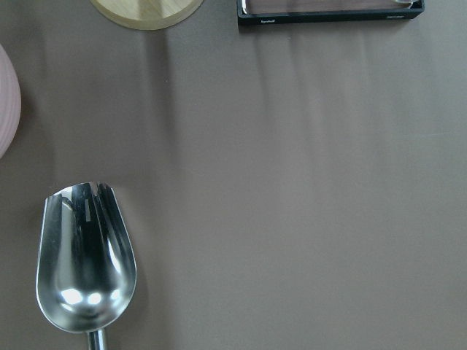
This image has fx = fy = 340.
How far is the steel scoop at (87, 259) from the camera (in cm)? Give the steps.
Actual size ≈ 14.7 cm
Opposite edges: (81, 331), (95, 182)
Size in the image = √((95 - 81)² + (331 - 182)²) = 150 px
Distance = focal length · actual size / size in the image = 340 · 14.7 / 150 = 33.3 cm
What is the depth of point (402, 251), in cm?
38.2
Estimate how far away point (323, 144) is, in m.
0.38
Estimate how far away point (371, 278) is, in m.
0.38
